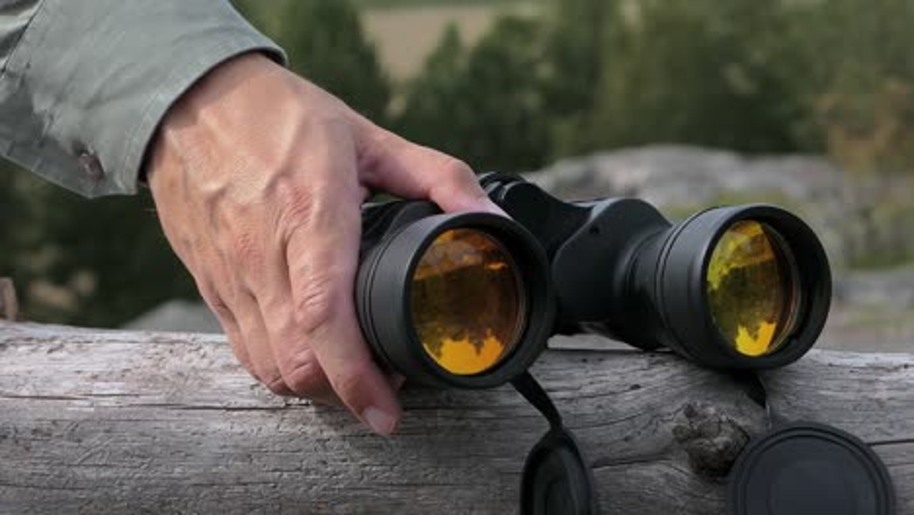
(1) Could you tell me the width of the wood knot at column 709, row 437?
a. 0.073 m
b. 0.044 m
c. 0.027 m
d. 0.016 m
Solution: c.
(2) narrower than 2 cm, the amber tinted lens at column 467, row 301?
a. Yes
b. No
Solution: b.
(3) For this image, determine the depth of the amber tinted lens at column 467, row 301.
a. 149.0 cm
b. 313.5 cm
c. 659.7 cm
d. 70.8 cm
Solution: d.
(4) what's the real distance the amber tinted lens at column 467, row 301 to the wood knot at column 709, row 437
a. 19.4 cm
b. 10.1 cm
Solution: b.
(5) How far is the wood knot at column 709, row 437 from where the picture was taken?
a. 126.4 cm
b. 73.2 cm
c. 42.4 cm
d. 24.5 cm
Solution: b.
